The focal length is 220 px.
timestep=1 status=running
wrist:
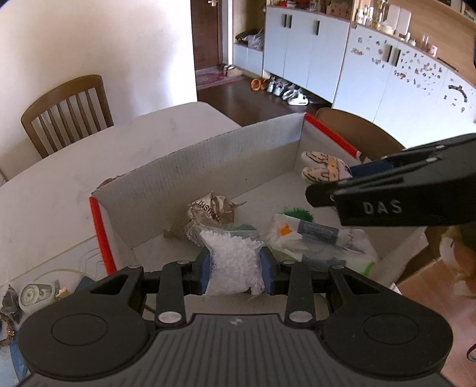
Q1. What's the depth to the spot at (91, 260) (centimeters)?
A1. Estimated at 25.1 cm.

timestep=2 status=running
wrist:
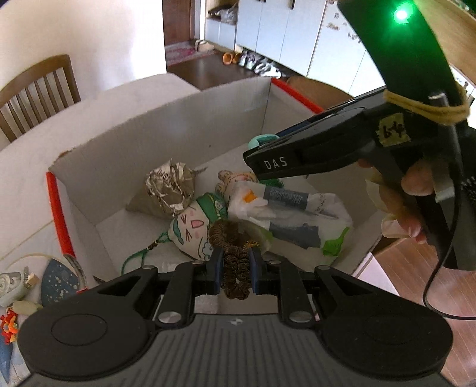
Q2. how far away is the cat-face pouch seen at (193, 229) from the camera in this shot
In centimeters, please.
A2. 20.5 cm, roughly.

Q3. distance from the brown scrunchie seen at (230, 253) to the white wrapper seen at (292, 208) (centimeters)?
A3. Around 7.5 cm, point to point.

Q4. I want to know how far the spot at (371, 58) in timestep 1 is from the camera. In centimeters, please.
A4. Estimated at 117.6 cm.

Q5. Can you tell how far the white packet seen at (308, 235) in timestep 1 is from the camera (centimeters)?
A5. Depth: 20.9 cm.

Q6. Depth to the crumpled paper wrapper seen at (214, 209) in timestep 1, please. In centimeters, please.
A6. It's 23.2 cm away.

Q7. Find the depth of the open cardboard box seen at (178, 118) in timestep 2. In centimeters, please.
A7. That's 22.0 cm.

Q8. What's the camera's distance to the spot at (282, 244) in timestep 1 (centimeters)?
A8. Its depth is about 20.2 cm.

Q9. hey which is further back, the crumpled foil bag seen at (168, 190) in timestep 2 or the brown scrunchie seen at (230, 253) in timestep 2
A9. The crumpled foil bag lies farther out.

